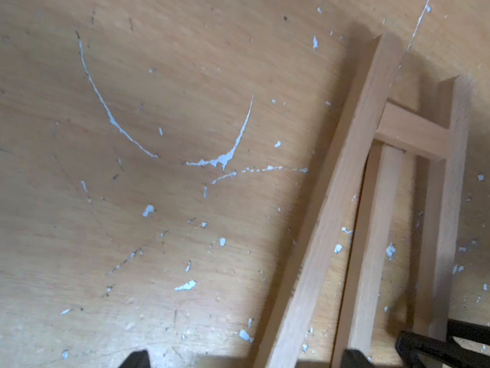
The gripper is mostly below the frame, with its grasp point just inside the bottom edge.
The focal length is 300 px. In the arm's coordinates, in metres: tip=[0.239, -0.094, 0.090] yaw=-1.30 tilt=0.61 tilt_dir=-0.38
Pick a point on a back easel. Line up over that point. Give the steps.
Back easel: pixel (372, 118)
Where the gripper would land: (181, 291)
Gap right in the picture ≈ 0.124 m
Gap up in the picture ≈ 0.099 m
Picture right, in the arm's axes = (cos(yaw), sin(yaw)) = (cos(-1.30), sin(-1.30)) = (0.267, -0.964)
Picture up, in the arm's axes = (-sin(yaw), cos(yaw)) = (0.964, 0.267)
Move = gap right × picture right + gap up × picture up = 0.124 × (0.267, -0.964) + 0.099 × (0.964, 0.267) = (0.129, -0.093) m
New position = tip + move = (0.239, -0.094) + (0.129, -0.093) = (0.368, -0.187) m
Length of the move = √(0.129² + (-0.093)²) = 0.159 m
Lined up before the move (within 0.02 m)? 0.159 ≥ 0.02, so no
